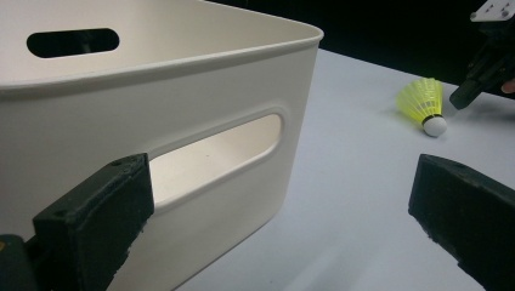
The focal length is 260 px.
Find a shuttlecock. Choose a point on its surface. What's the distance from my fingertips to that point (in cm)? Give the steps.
Where the fingertips would meet: pixel (281, 160), depth ≈ 11.2 cm
Shuttlecock: pixel (419, 97), depth ≈ 38.2 cm
Forward = object depth − fingertip depth = 38.2 − 11.2 = 27.0 cm
Right of the fingertips ≈ 22.8 cm
Down from the fingertips ≈ -7.6 cm
Straight-line distance = √(forward² + right² + down²) = √(27.0² + 22.8² + (-7.6)²) = 36.1 cm
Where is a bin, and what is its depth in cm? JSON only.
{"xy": [188, 96], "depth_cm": 10.3}
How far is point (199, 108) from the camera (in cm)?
10.9
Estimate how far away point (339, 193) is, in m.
0.254
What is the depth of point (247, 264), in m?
0.186
